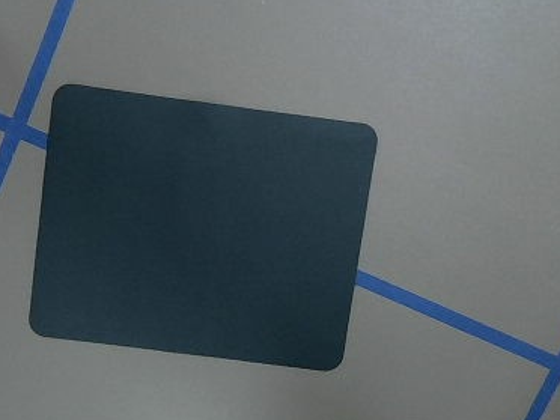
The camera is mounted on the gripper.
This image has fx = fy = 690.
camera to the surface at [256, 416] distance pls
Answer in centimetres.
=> Close to 46.4 cm.
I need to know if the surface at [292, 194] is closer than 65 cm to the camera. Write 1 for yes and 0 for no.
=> 1
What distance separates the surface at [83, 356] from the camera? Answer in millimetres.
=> 447 mm, roughly.
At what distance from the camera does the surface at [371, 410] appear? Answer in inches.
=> Roughly 18.6 in.
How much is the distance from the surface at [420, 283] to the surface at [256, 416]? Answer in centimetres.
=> About 14.1 cm.
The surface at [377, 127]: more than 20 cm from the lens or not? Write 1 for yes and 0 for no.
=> 1
